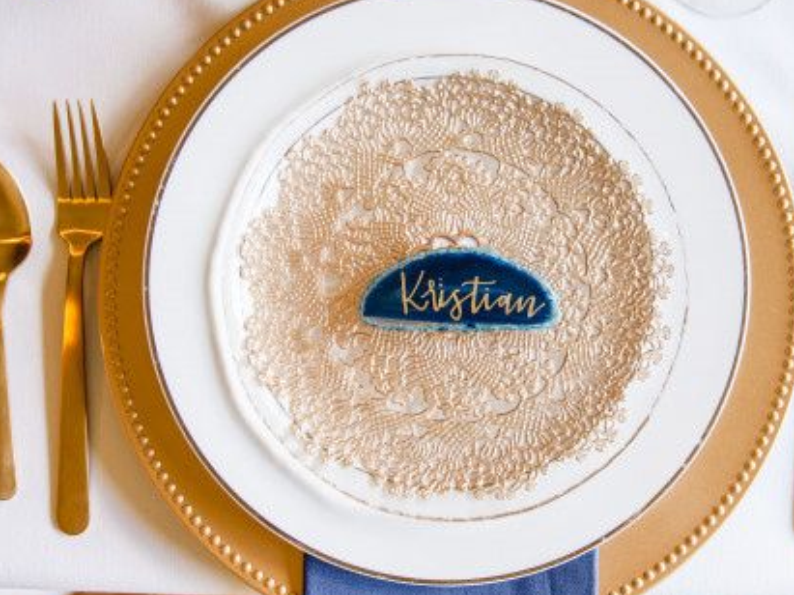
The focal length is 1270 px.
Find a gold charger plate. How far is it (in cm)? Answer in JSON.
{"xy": [725, 132], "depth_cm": 59.7}
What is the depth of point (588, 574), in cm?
60.0
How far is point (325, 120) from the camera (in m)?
0.572
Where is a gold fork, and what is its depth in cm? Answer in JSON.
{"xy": [76, 236], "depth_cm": 60.7}
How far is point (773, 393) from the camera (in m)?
0.599
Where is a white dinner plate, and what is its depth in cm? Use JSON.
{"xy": [244, 170], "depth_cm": 56.7}
